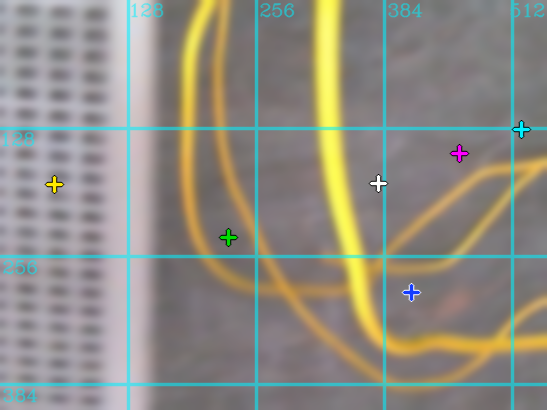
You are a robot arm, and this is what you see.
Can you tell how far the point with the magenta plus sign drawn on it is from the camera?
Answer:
29.0 cm
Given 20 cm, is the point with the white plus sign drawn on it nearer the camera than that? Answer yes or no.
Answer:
no
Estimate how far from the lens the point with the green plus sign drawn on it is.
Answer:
30.6 cm
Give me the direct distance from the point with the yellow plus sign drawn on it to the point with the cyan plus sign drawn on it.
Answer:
22.5 cm
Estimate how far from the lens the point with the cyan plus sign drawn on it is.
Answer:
28.6 cm
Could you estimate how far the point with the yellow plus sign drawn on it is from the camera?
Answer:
30.1 cm
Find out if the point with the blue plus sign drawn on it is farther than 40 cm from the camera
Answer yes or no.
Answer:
no
